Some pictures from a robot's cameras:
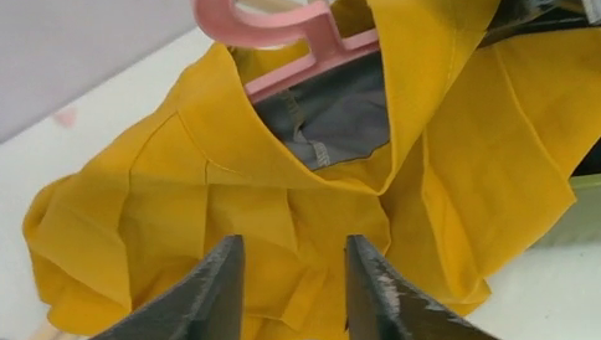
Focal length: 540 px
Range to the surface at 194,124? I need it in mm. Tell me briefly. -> 264 mm, roughly.
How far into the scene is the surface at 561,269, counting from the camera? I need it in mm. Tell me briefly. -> The surface at 561,269 sits about 489 mm away.
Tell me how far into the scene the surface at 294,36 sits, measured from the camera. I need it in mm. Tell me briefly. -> It's 234 mm away.
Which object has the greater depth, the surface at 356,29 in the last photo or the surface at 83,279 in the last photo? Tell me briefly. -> That would be the surface at 83,279 in the last photo.
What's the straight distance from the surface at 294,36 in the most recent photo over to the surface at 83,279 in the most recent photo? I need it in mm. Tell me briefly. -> It comes to 270 mm.
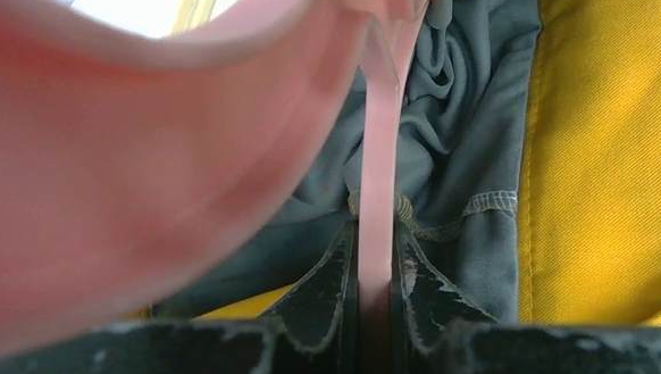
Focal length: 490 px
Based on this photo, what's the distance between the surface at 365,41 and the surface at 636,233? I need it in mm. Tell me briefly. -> 88 mm
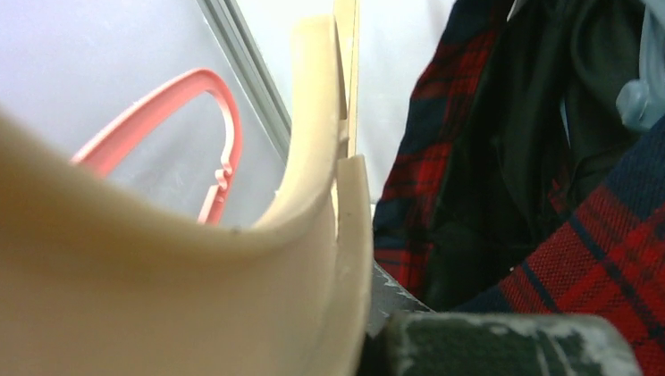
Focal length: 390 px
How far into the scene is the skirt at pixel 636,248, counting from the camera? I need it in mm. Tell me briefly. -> The camera is 79 mm from the skirt at pixel 636,248.
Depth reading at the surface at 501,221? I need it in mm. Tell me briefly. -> The camera is 315 mm from the surface at 501,221.
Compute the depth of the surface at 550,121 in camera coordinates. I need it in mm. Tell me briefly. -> The camera is 240 mm from the surface at 550,121.
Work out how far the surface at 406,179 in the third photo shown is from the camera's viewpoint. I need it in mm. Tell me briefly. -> It's roughly 300 mm from the lens.
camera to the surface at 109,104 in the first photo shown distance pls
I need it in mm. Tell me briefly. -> Maybe 682 mm.
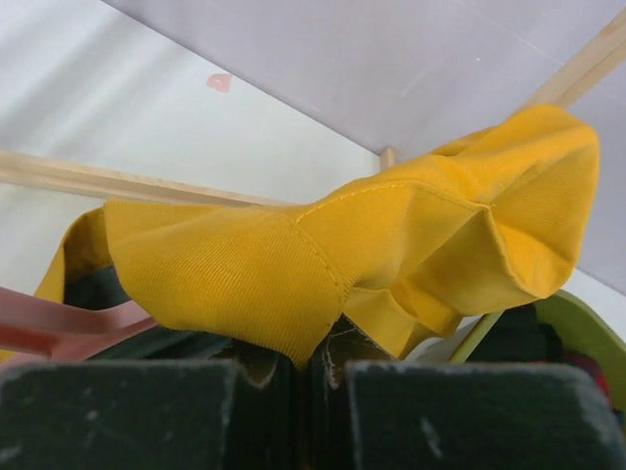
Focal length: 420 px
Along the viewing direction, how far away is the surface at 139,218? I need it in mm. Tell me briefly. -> 117 mm or so.
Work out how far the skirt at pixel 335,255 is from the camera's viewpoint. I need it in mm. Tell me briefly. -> Estimated at 98 mm.
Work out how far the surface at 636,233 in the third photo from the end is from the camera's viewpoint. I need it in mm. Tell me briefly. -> It's about 123 mm away.
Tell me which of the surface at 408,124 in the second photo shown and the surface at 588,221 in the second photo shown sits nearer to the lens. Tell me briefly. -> The surface at 588,221 in the second photo shown is the nearer one.
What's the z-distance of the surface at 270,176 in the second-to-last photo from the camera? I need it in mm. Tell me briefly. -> Its depth is about 586 mm.
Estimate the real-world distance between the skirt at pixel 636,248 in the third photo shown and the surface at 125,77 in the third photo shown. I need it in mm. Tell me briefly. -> Just about 400 mm.
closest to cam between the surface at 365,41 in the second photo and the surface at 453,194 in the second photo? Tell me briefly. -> The surface at 365,41 in the second photo, it seems.
